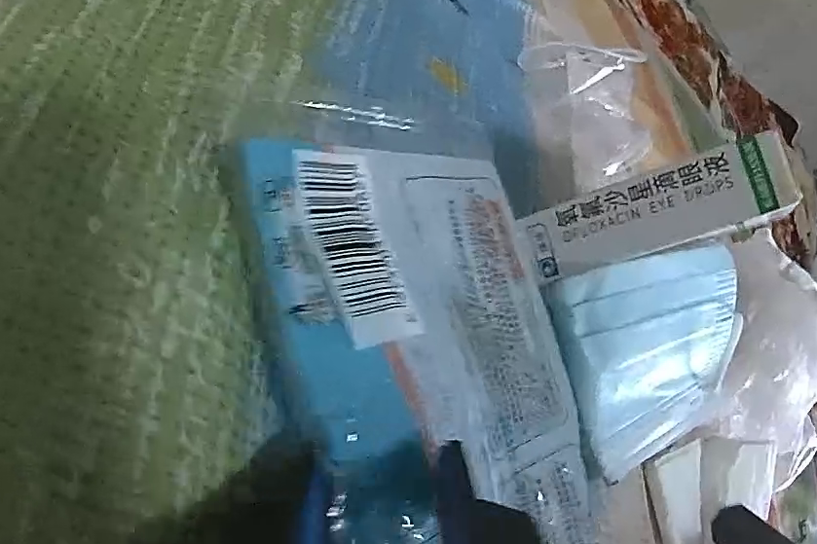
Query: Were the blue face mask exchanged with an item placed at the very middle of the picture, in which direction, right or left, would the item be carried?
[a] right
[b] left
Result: a
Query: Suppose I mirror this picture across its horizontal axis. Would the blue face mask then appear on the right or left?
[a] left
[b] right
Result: b
